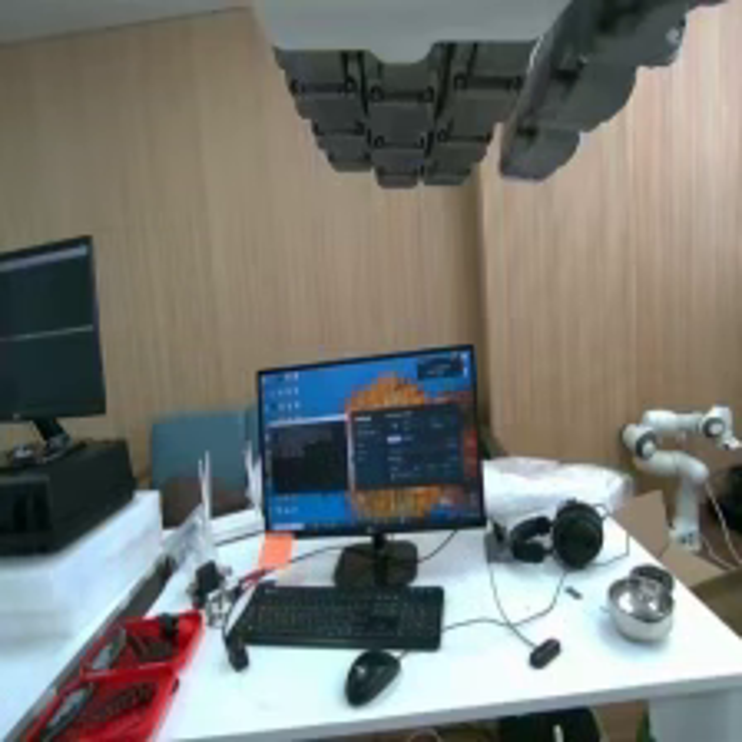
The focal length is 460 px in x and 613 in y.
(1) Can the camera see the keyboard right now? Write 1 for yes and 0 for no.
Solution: 1
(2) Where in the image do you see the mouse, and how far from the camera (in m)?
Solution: (372, 677), 0.768m
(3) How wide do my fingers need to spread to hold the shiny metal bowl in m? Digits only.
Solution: 0.107
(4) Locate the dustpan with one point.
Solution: not in the image
